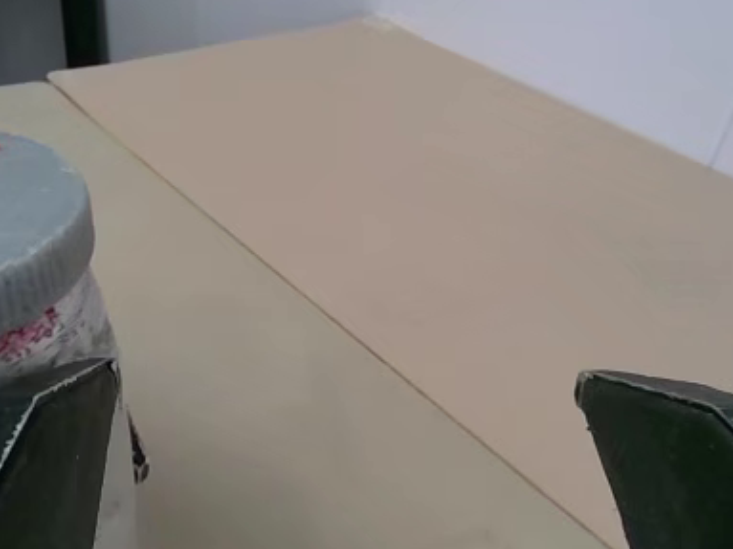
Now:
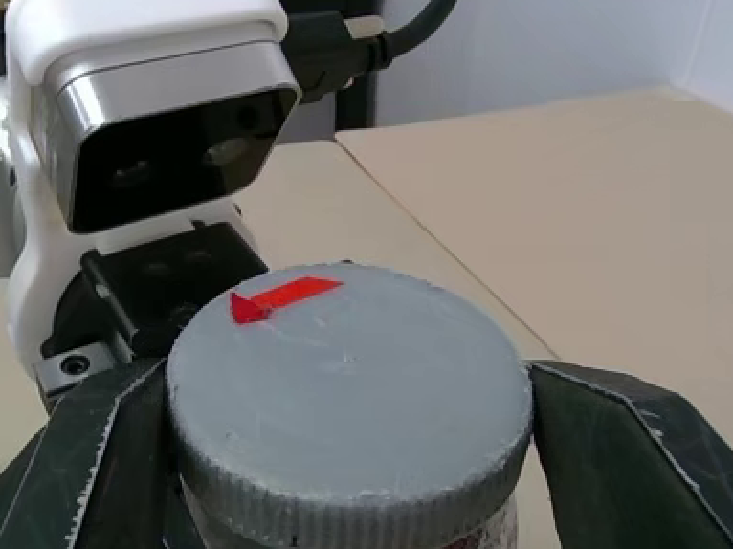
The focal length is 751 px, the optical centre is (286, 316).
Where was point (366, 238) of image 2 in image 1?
[84, 175]
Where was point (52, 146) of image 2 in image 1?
out of view
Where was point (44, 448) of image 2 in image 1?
on the gripper
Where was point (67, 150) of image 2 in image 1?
out of view
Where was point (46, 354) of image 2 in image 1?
out of view
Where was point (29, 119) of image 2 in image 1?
out of view
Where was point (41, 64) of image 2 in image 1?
out of view
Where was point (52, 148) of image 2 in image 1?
out of view
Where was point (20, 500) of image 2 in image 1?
on the gripper
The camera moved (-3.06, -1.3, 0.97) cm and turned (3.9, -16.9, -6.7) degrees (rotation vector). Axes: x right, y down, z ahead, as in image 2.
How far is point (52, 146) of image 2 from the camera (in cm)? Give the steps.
In image 1: out of view, so can't triangulate
Depth ≈ 13.7 cm
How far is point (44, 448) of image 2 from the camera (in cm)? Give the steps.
In image 1: it moves with the camera, so can't triangulate
Depth ≈ 7.3 cm
